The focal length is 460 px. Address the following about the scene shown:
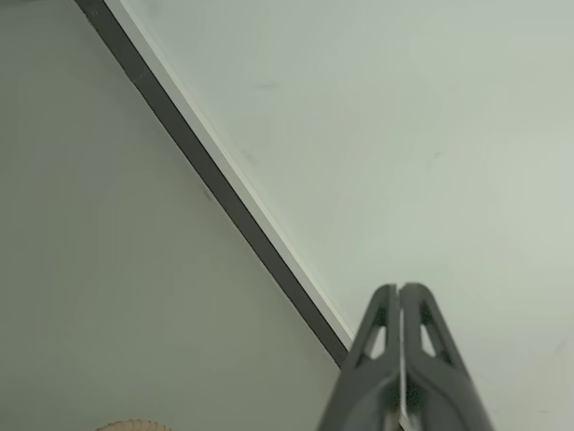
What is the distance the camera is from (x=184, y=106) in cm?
75.8

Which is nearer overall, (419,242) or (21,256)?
(21,256)

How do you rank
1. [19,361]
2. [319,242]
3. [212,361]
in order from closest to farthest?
1. [19,361]
2. [212,361]
3. [319,242]

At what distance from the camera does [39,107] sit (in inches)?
25.00

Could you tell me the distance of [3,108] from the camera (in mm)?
598

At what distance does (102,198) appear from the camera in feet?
2.146

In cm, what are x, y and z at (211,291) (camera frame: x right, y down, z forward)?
(-11.2, 11.8, 73.1)

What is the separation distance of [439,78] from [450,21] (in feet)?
0.236

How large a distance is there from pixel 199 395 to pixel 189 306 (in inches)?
4.98

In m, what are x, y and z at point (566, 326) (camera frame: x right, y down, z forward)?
(0.485, 0.191, 0.699)

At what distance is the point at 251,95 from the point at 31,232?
1.122 feet

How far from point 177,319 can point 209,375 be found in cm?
9.1

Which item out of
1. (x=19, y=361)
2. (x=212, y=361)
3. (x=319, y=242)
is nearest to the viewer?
(x=19, y=361)

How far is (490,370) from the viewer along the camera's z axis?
794mm

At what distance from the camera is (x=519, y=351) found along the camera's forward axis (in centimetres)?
75.3

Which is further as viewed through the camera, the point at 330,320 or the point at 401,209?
the point at 330,320

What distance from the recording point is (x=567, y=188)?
609mm

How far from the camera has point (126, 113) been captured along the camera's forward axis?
0.745 m

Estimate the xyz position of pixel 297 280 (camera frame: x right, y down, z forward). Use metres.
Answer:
(0.021, 0.118, 0.831)

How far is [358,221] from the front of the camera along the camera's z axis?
75.4 centimetres

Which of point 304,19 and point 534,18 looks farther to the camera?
point 304,19

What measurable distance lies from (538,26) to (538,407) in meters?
0.698

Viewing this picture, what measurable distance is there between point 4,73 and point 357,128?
437 millimetres
